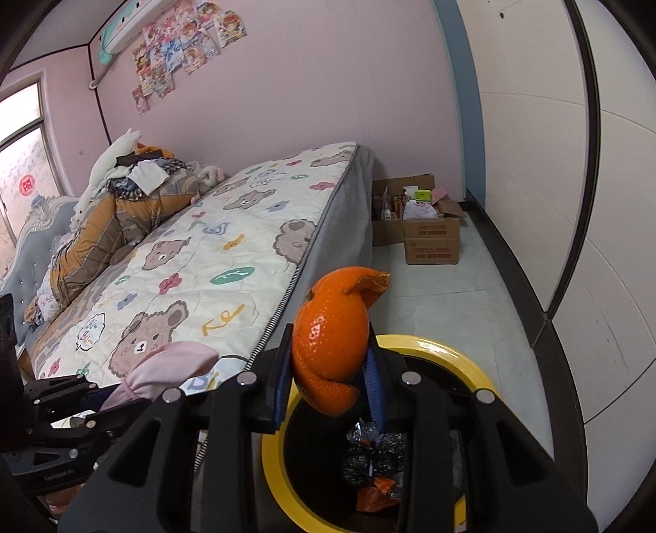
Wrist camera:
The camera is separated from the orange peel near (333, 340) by 93mm.
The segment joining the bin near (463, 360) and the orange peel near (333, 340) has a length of 251mm.
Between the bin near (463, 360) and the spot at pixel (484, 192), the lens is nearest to the bin near (463, 360).
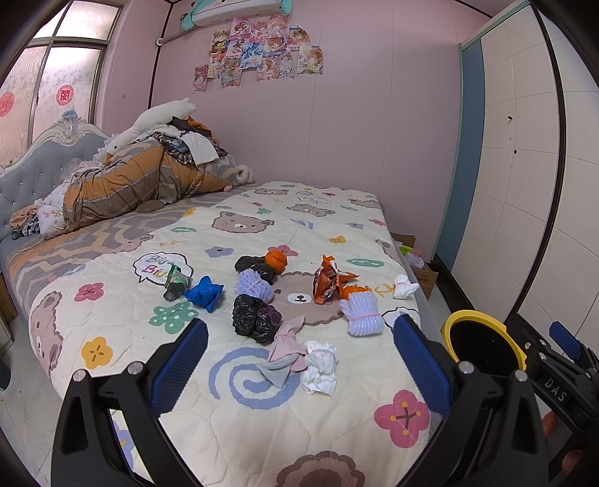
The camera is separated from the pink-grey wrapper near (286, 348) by 304mm.
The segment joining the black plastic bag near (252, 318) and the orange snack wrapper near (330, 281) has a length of 184mm.
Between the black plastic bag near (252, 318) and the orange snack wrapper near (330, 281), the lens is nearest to the black plastic bag.
